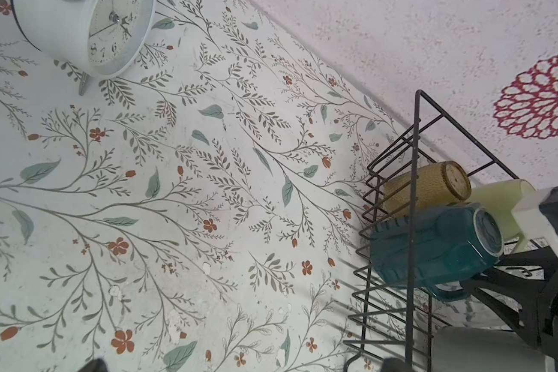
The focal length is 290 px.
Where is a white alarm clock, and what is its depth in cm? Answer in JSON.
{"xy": [82, 1], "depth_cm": 20.1}
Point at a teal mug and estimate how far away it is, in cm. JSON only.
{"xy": [457, 235], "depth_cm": 27.3}
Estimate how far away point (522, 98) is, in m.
0.46
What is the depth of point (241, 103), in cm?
35.9
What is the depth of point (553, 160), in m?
0.53
